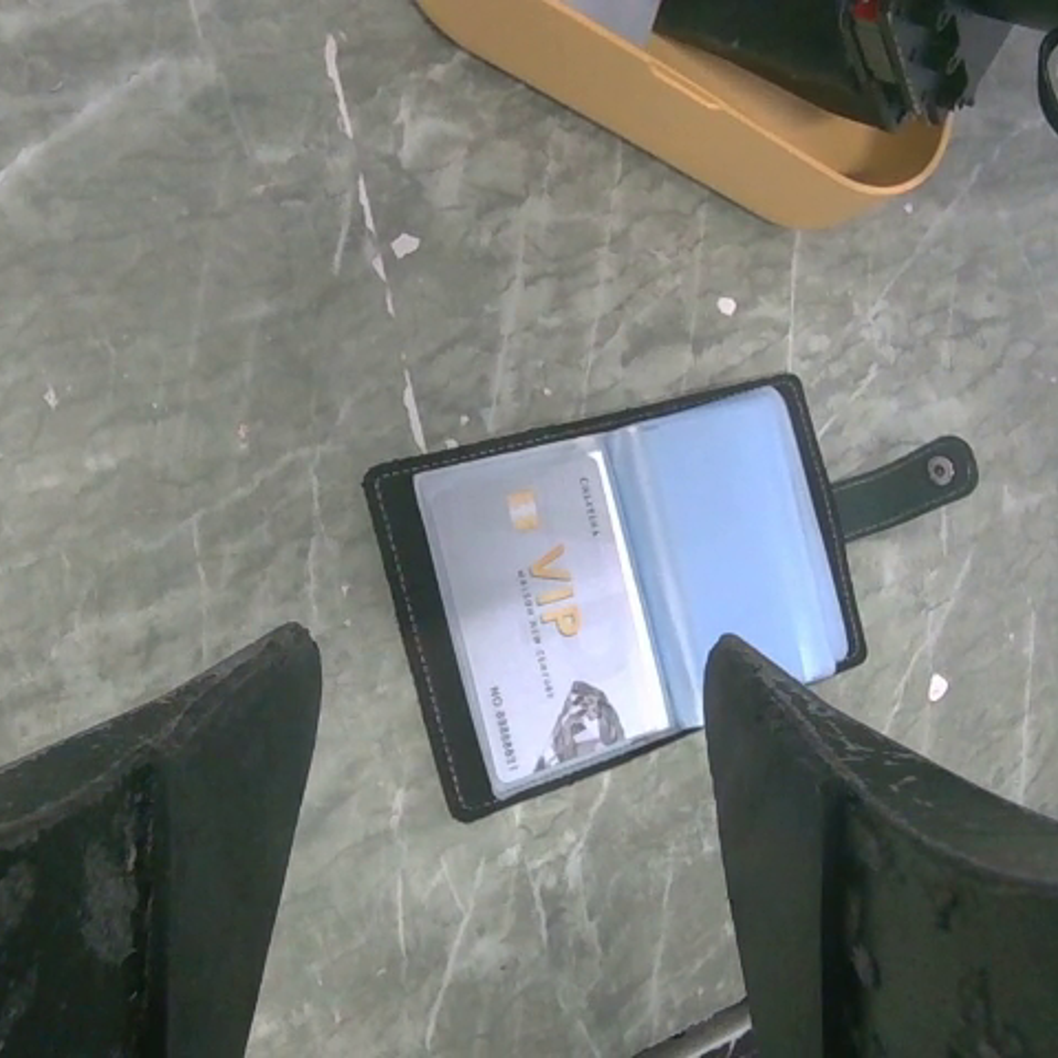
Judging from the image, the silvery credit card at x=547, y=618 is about 3.7 inches long.
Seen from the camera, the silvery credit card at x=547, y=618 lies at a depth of 11.0 inches.
